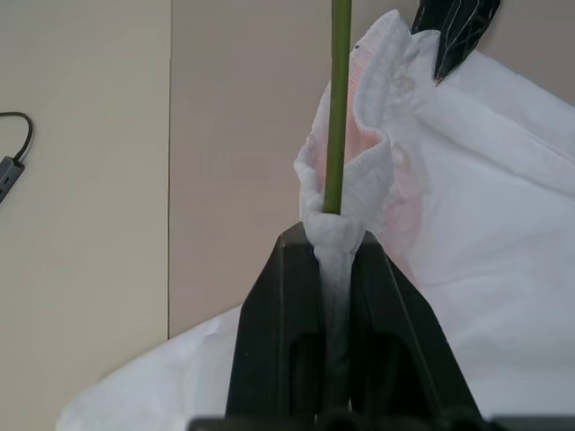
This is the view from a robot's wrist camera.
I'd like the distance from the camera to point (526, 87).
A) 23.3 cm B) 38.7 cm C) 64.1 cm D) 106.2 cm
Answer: A) 23.3 cm
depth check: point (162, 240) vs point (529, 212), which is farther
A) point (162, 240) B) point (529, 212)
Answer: A) point (162, 240)
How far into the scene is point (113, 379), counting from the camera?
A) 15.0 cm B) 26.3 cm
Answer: B) 26.3 cm
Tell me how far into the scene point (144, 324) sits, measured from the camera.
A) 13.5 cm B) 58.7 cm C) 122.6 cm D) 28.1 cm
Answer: D) 28.1 cm
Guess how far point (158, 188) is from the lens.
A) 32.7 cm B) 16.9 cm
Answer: A) 32.7 cm
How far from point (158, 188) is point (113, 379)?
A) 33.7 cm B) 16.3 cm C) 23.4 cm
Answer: B) 16.3 cm
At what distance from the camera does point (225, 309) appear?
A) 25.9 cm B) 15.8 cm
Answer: A) 25.9 cm
